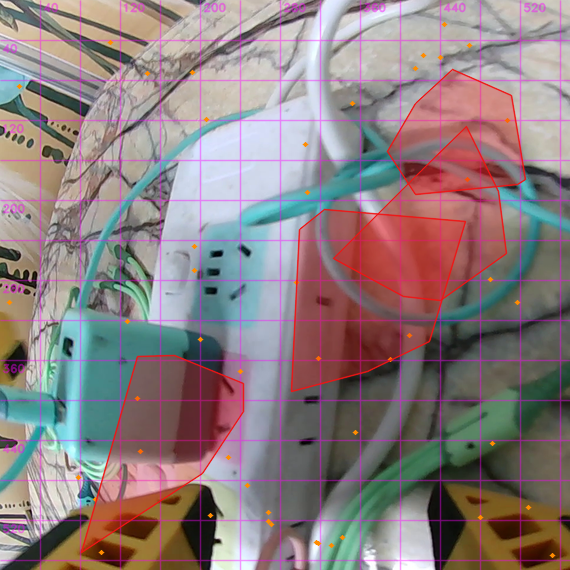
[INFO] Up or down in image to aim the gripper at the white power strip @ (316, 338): up
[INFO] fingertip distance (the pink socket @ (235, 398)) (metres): 0.04
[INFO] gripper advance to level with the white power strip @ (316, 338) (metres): 0.04
